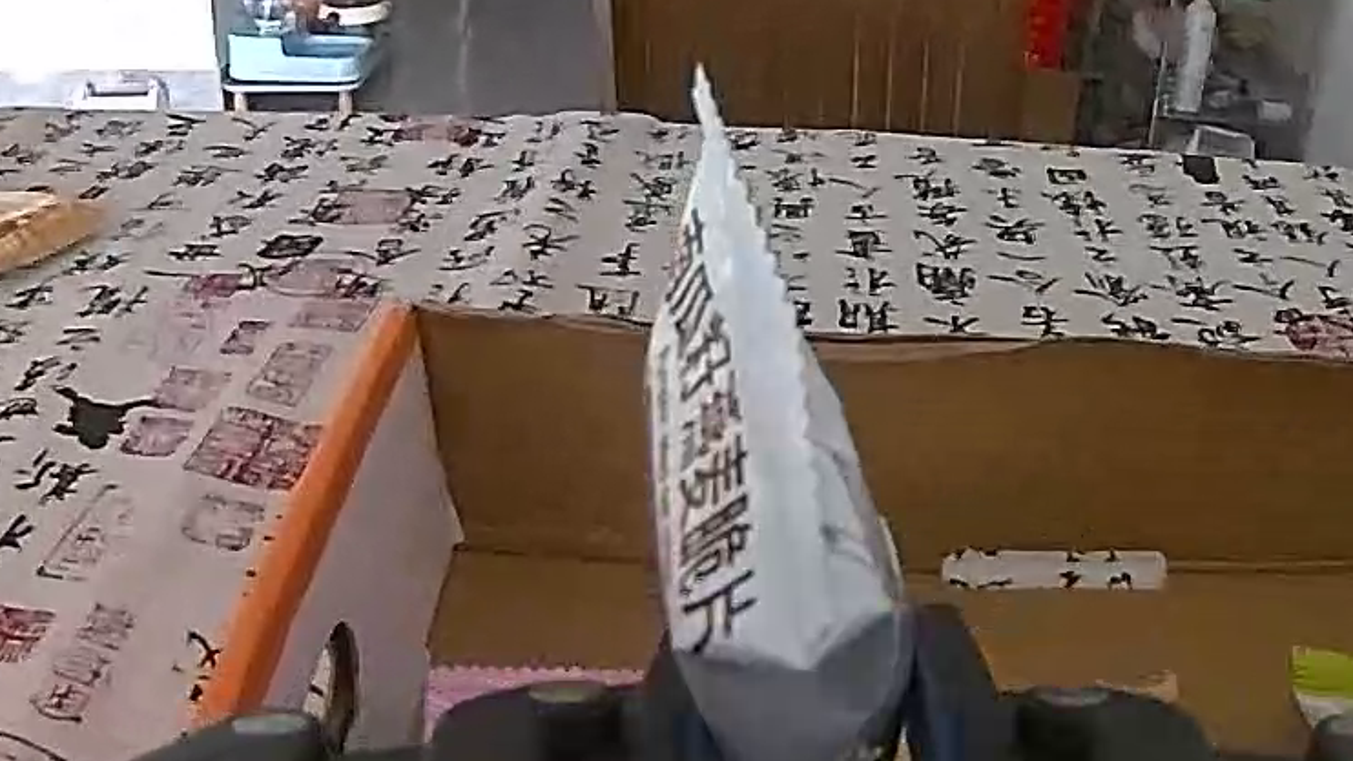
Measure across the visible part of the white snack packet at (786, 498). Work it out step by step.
Actual size ≈ 1.9 cm
Endpoints: (657, 518), (863, 487)
Apparent size = sqrt((863 - 657)^2 + (518 - 487)^2) = 208 px
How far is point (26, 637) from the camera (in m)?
0.286
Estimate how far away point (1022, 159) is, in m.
0.604
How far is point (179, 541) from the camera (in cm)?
32.6
